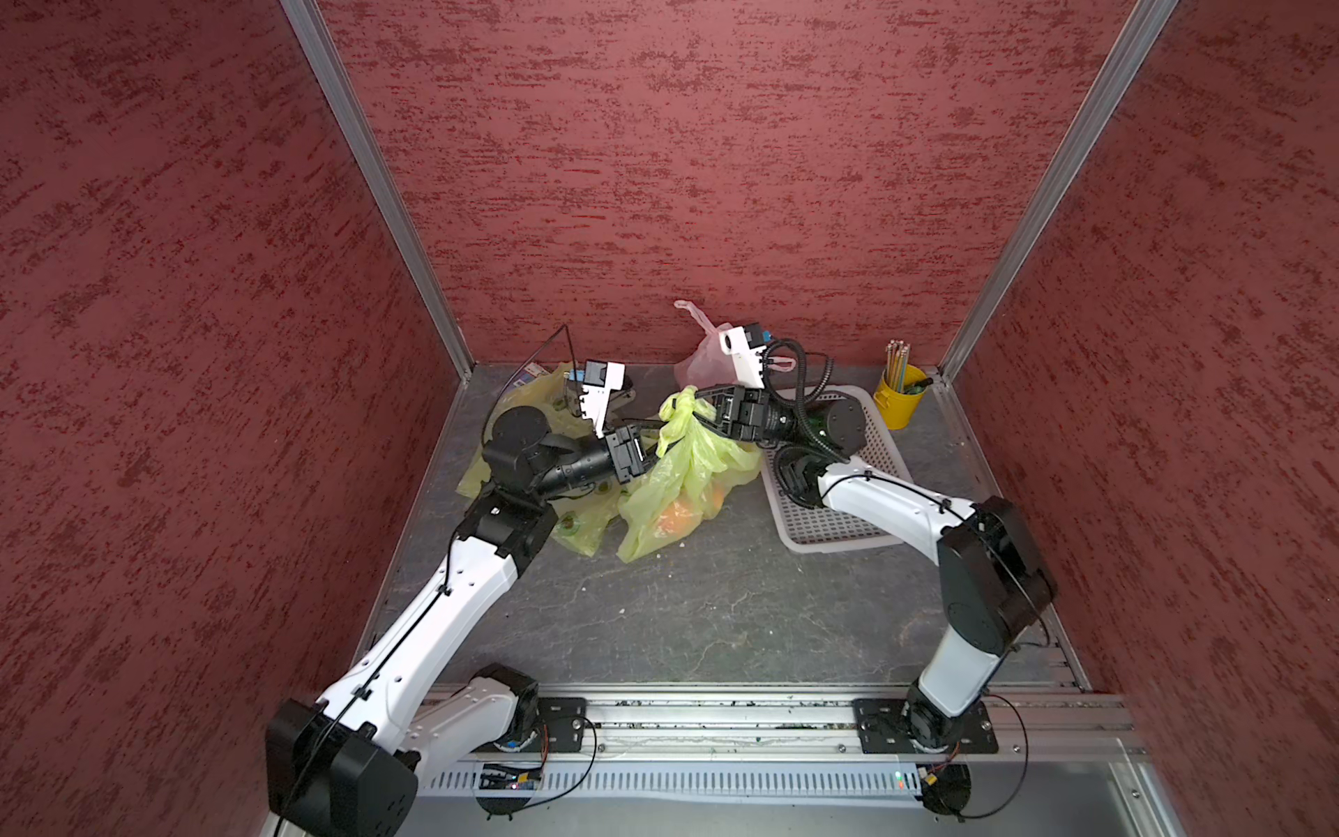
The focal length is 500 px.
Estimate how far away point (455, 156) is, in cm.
87.8
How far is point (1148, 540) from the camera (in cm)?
73.7
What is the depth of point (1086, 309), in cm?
85.1
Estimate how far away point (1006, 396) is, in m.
1.061
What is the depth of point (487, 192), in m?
0.927
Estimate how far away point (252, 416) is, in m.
0.651
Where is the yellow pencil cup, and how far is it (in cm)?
(900, 410), 107.1 cm
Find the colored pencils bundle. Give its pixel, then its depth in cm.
(897, 351), 102.4 cm
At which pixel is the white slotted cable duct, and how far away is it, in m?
(455, 779), 0.716 m
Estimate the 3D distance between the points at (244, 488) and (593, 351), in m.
0.725
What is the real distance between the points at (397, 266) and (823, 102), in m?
0.830
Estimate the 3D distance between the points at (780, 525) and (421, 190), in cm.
88.7
